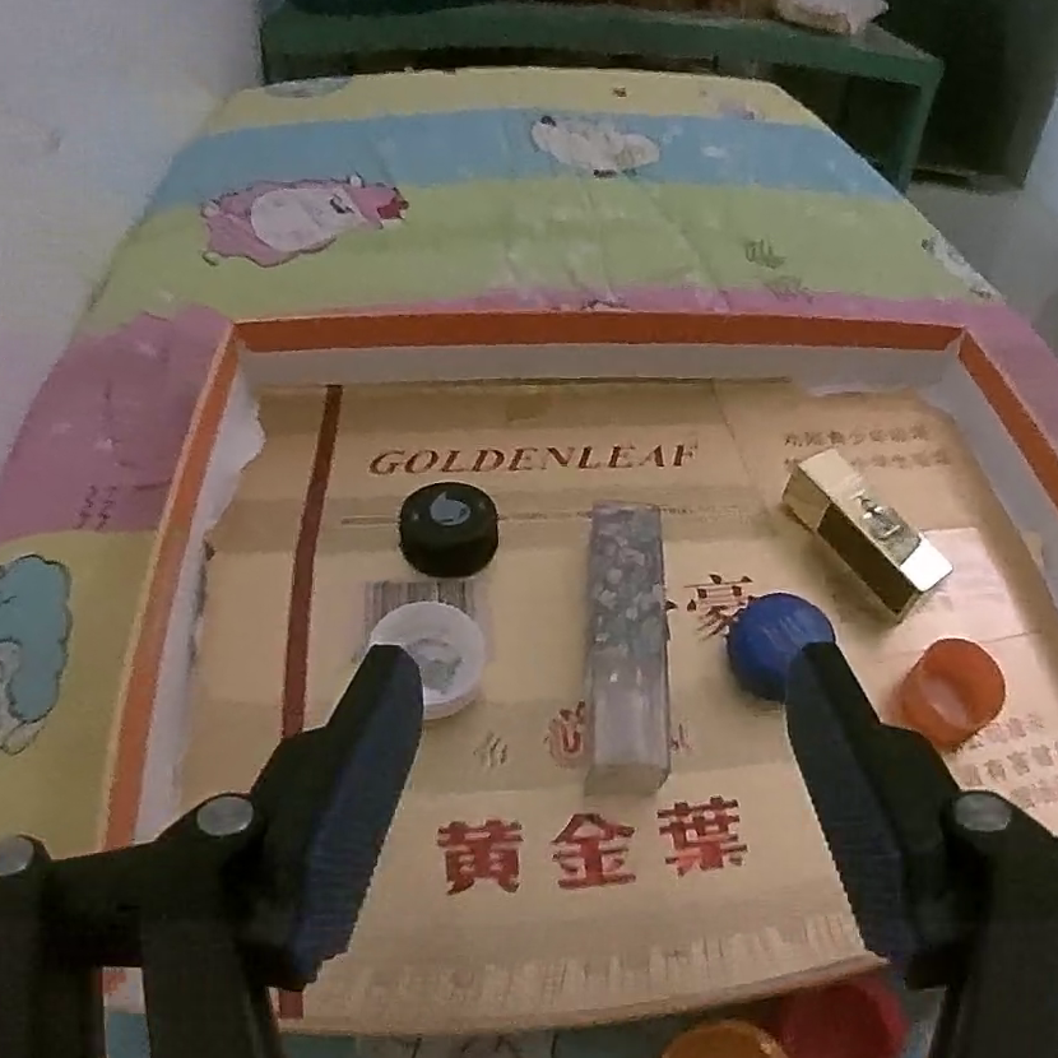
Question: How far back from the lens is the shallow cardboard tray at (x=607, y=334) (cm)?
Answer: 29.3 centimeters

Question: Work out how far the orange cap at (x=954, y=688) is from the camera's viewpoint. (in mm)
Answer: 206 millimeters

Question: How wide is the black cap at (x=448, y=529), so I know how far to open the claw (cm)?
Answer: 2.9 centimeters

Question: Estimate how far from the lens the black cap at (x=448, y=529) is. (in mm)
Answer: 222 millimeters

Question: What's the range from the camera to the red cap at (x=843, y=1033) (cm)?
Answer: 13.8 centimeters

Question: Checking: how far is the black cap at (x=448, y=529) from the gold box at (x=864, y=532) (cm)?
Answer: 12.7 centimeters

